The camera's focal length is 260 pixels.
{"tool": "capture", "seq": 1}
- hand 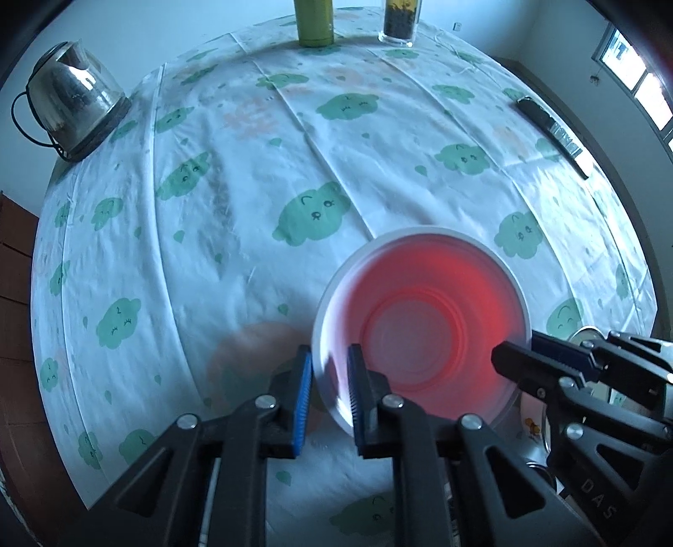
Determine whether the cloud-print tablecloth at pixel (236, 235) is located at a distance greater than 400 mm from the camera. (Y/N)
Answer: N
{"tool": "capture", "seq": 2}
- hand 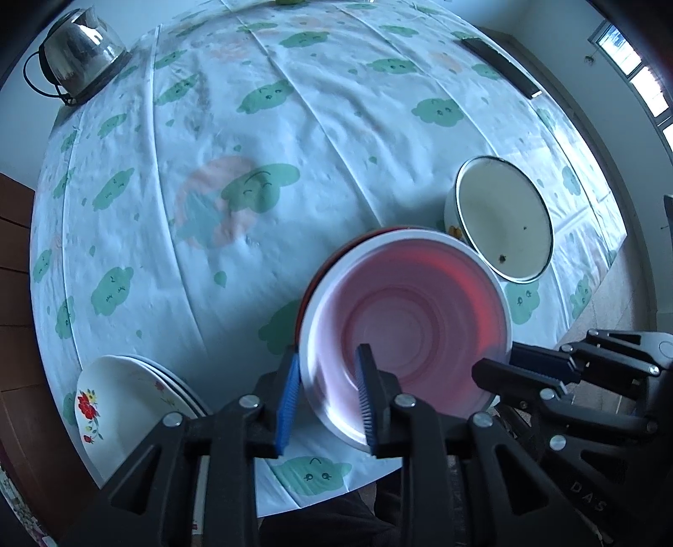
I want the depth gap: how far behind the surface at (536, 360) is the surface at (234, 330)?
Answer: approximately 87 mm
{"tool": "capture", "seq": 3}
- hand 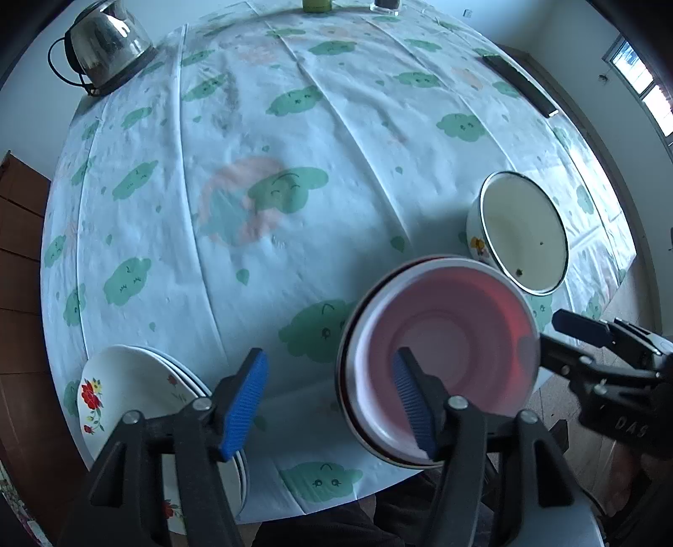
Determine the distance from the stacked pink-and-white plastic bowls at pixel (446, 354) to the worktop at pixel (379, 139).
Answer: approximately 200 mm
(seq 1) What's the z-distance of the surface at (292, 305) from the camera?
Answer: approximately 176 mm
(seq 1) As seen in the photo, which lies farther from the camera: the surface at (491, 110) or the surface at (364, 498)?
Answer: the surface at (491, 110)
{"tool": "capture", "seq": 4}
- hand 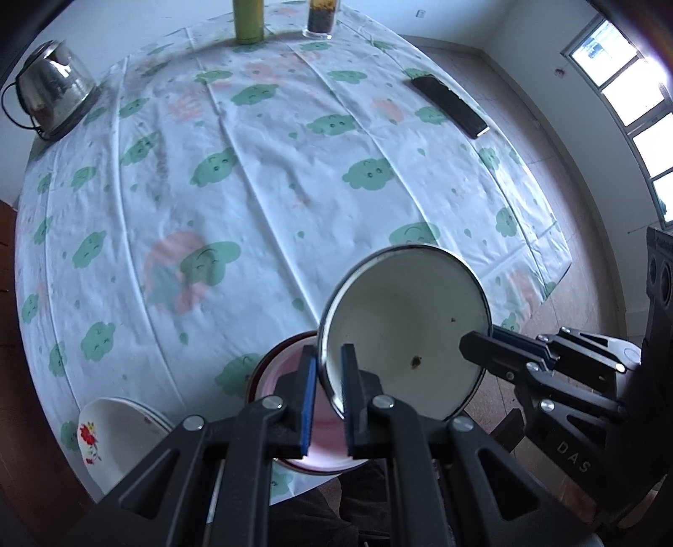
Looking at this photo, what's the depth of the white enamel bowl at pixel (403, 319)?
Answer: approximately 165 mm
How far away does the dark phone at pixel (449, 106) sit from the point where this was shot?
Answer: approximately 337 mm
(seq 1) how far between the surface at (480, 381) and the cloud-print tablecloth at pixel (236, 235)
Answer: approximately 200 mm
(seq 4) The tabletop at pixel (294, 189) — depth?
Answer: approximately 273 mm
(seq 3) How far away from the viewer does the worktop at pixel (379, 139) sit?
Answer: approximately 216 mm
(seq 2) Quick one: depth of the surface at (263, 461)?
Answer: approximately 176 mm
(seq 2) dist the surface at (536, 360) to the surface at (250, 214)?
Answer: approximately 224 mm
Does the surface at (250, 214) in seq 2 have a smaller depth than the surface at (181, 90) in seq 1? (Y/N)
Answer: Y
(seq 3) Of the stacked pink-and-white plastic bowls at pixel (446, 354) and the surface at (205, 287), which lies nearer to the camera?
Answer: the stacked pink-and-white plastic bowls at pixel (446, 354)
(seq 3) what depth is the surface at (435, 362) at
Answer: approximately 166 mm
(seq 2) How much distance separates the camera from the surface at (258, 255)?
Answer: approximately 195 mm
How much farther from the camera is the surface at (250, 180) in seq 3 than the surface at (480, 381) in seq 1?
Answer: 84 mm
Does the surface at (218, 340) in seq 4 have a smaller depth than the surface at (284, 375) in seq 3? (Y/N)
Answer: N
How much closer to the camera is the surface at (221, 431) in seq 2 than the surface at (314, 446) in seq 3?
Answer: 114 mm
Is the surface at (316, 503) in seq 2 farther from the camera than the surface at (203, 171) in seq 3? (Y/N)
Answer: N
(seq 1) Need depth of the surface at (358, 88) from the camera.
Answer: approximately 235 mm
